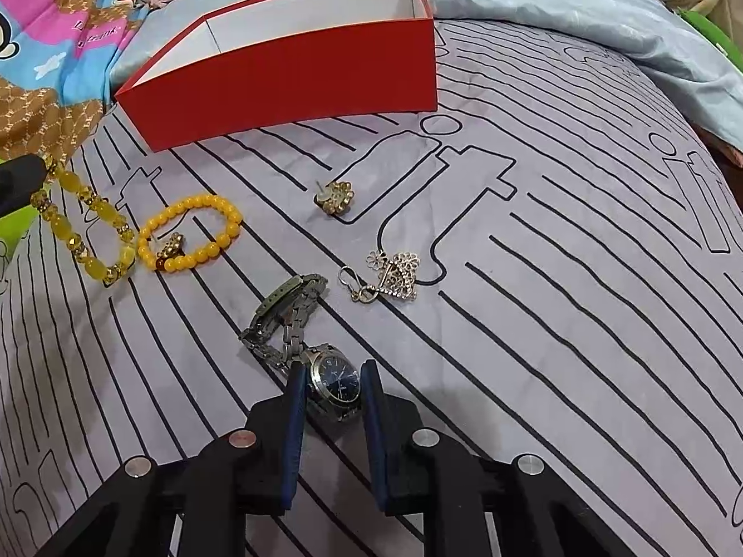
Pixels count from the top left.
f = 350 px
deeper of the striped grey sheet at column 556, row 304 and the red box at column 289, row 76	red box
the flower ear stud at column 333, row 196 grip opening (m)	0.017
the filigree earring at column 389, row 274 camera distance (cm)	15.0
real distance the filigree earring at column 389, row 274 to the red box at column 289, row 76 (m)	0.139
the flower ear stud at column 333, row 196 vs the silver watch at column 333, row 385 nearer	silver watch
